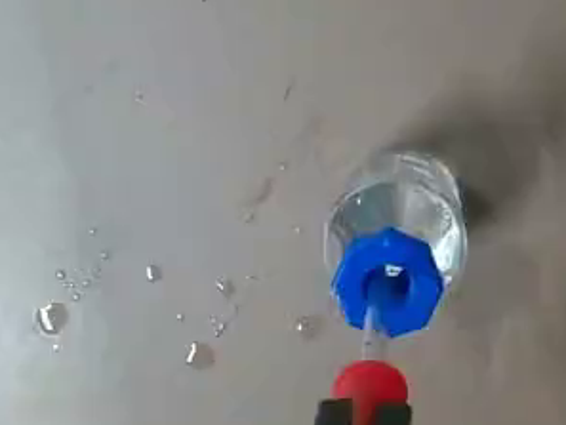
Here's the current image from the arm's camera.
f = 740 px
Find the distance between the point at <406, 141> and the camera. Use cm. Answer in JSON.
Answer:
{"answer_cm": 32.9}
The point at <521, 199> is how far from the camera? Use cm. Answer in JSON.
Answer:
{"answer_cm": 32.7}
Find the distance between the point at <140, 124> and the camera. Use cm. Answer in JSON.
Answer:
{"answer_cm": 34.9}
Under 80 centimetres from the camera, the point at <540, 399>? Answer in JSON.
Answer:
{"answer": true}
